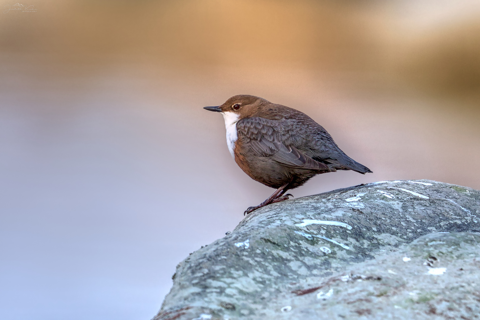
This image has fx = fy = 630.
<question>What's the camera's distance to the white-throated dipper at pixel <280, 145>? Say it as you would aloud.</question>
<answer>Five hundred forty-seven millimetres.</answer>
